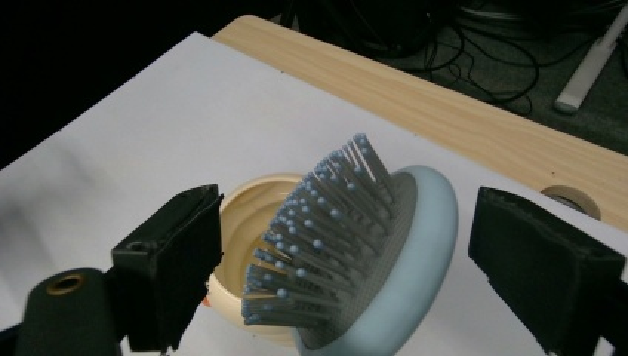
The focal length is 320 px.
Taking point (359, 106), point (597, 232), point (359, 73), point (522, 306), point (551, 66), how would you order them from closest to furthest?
point (522, 306) → point (597, 232) → point (359, 106) → point (359, 73) → point (551, 66)

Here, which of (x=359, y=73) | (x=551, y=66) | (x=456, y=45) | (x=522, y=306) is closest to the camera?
(x=522, y=306)

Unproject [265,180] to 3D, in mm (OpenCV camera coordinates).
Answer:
(-31, 1, 213)

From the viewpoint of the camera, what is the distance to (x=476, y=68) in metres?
1.313

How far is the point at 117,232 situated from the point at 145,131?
14.0cm

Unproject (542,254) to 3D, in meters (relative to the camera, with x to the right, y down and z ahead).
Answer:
(0.049, 0.016, 0.068)

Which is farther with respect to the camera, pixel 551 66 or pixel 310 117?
pixel 551 66

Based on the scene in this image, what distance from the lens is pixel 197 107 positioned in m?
0.419

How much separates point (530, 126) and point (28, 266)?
0.547m

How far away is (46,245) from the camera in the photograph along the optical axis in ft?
1.116

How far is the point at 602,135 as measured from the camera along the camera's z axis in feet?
3.460

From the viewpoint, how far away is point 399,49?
54.71 inches

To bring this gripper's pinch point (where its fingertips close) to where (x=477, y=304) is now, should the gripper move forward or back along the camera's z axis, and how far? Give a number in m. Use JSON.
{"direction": "forward", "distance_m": 0.129}

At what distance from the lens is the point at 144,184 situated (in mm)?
364

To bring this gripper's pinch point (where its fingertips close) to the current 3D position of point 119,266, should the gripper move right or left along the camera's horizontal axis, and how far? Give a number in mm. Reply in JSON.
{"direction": "left", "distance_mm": 48}

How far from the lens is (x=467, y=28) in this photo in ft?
4.747

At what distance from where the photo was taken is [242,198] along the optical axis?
21.5 centimetres

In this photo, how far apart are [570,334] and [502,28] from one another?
1704 mm

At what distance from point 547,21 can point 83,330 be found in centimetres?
153.4

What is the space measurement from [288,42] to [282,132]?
8.06 inches

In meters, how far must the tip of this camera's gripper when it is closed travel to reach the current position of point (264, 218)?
0.130

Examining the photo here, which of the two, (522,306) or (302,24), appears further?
(302,24)

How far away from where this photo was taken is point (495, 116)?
356 mm

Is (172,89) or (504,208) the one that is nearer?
(504,208)

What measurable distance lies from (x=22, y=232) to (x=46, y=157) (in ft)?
0.356

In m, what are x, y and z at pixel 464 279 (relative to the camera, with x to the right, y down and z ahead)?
(0.119, 0.079, 0.252)

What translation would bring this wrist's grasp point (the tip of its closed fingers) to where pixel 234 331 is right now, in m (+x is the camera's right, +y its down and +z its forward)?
(-0.073, 0.116, 0.149)
